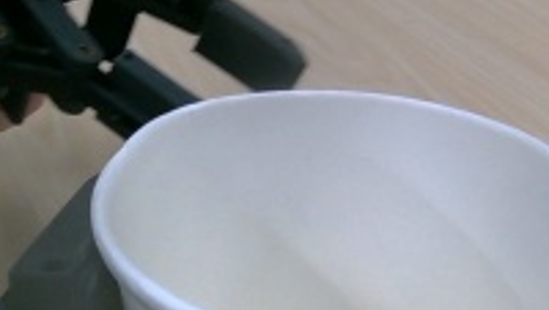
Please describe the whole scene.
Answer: A white, round-rimmed cup fills much of the view, and no objects are visible in the part of its inside that can be seen. Black mechanical parts are at the upper left, and a dark grey piece is at the lower left beside the cup. The surface behind looks like light wood.
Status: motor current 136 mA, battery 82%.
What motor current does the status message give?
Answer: The motor current is 136 mA.
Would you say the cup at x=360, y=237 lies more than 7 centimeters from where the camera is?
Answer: Yep
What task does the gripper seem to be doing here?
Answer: Handling a white cup
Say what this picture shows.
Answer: A close view of a white cup with black and grey mechanical parts beside it, over a light wood-look surface.
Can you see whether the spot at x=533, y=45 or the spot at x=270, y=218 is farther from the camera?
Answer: The spot at x=533, y=45
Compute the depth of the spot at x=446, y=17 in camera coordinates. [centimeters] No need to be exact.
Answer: ~38 centimeters
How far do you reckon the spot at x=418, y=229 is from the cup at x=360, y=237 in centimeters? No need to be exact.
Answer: ~1 centimeter
